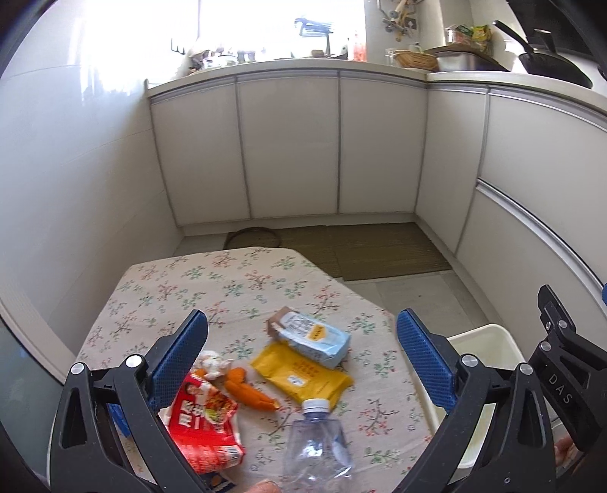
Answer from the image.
Q: Give the 3D distance separating the orange peel at <249, 391> and the spot at <291, 389>. In cm, please.
A: 5.6
Q: Okay, the red noodle wrapper at <205, 421> versus the spot at <291, 389>: which one's closer to the camera?
A: red noodle wrapper at <205, 421>
Q: As seen in the photo, which lies farther from the camera: the orange peel at <249, 391> or the flowered cloth at <159, 288>?
A: flowered cloth
Q: Which of the two, the light blue carton at <311, 336> or the spot at <225, 428>, is further from the camera?
A: light blue carton at <311, 336>
Q: Work out how far the crumpled white scrap at <214, 364> is from the camera's viewpoint. In cm, please.
A: 28.0
Q: What depth does the camera see the yellow packet at <304, 379> at (cm)?
A: 28.4
Q: Could you estimate how far the spot at <200, 317> is from the camera (cm)?
A: 9.7
Q: How far would I have to move to get from the crumpled white scrap at <214, 364> to the yellow packet at <304, 379> in a straight line (cm)?
A: 12.5
